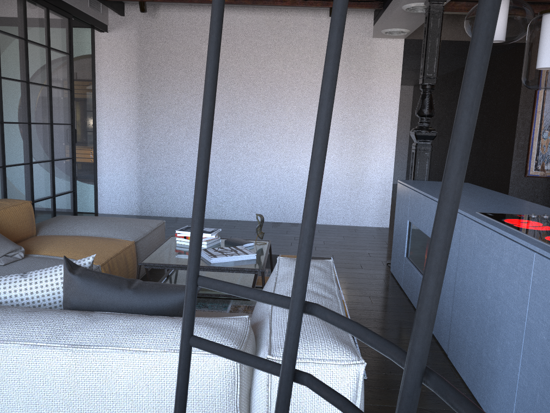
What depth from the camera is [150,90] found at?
6291 mm

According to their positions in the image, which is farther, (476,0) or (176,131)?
(176,131)

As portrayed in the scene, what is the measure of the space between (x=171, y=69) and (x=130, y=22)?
779 millimetres

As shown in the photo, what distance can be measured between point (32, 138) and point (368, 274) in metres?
3.39

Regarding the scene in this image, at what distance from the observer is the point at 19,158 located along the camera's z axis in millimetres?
4381

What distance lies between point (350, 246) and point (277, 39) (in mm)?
2818

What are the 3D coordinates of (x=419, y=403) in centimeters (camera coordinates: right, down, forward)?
(67, 92, 224)

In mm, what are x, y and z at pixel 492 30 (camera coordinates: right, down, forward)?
(118, -95, 261)

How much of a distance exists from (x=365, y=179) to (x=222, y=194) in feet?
6.26

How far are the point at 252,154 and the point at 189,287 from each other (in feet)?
19.5

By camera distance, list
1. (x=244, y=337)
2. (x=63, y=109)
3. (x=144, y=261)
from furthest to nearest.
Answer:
(x=63, y=109)
(x=144, y=261)
(x=244, y=337)

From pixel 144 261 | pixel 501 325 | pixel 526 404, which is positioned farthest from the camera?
pixel 144 261

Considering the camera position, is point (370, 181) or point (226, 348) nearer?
point (226, 348)

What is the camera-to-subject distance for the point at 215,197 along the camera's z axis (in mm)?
6473

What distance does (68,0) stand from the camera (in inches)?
201

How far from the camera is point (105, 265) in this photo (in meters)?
3.04

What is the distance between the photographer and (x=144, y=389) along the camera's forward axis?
4.17ft

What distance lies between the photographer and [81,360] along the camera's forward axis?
1284mm

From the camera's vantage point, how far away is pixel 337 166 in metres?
6.33

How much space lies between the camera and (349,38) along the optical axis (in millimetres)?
6079

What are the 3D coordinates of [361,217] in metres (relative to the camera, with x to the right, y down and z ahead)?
(1.15, 0.14, 6.43)

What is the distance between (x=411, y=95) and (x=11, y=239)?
10.4 meters

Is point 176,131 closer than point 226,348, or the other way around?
point 226,348
